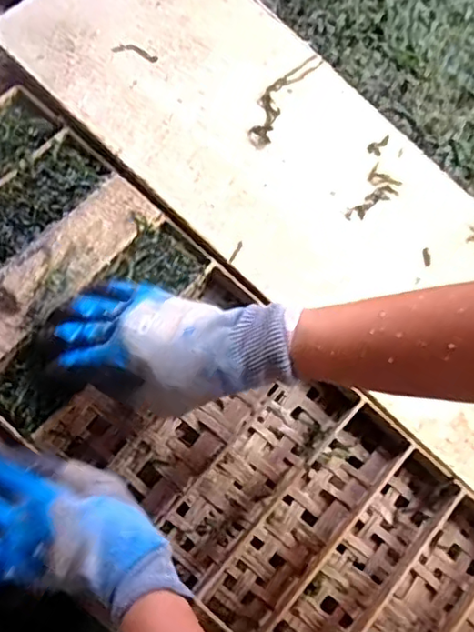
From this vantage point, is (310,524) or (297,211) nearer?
(310,524)

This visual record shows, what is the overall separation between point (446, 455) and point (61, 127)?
1.473 feet

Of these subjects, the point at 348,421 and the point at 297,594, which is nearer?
the point at 297,594

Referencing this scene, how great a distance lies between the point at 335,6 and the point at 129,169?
0.993 feet

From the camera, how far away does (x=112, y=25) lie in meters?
0.61

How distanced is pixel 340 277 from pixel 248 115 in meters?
0.18

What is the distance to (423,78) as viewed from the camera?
0.70 metres

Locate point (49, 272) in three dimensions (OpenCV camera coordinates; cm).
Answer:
(-15.1, -3.1, 48.5)

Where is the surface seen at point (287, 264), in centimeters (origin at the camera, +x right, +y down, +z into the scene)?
(4.4, -4.0, 56.4)

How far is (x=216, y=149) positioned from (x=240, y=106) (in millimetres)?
56

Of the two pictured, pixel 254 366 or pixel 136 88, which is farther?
pixel 136 88

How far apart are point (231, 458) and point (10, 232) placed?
0.884 feet

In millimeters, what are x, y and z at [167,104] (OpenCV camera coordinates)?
(-67, -186, 596)

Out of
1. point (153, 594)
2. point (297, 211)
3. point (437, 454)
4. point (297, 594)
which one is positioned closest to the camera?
point (153, 594)

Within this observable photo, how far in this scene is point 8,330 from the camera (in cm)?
47.7

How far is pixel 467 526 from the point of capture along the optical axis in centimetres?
53.3

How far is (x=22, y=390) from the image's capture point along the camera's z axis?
464 millimetres

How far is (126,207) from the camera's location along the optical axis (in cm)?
54.7

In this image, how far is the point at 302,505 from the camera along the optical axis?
0.51m

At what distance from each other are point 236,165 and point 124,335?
24.1 centimetres

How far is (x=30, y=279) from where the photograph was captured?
47.4 cm

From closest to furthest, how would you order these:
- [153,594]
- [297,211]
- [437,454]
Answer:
1. [153,594]
2. [437,454]
3. [297,211]

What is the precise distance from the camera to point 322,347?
395 millimetres
